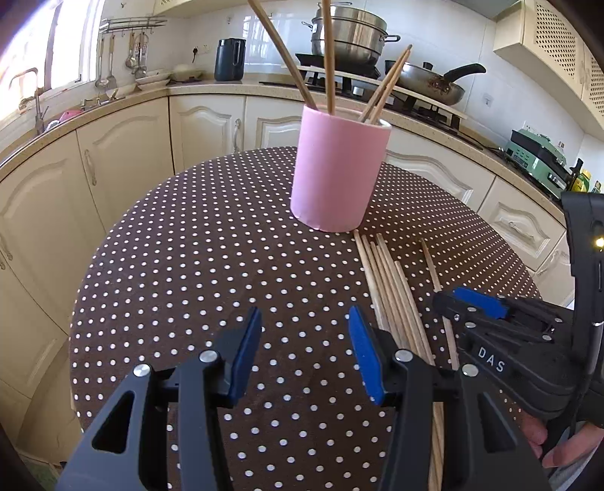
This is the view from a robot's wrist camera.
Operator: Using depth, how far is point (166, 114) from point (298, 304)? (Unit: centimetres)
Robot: 101.0 cm
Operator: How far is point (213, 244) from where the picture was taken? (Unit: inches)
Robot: 7.5 in
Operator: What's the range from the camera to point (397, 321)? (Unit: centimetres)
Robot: 15.8 cm
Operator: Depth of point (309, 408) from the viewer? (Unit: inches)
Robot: 4.3 in
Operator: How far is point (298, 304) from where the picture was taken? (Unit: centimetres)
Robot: 16.2 cm
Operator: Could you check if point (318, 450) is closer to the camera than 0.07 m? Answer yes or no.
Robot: No
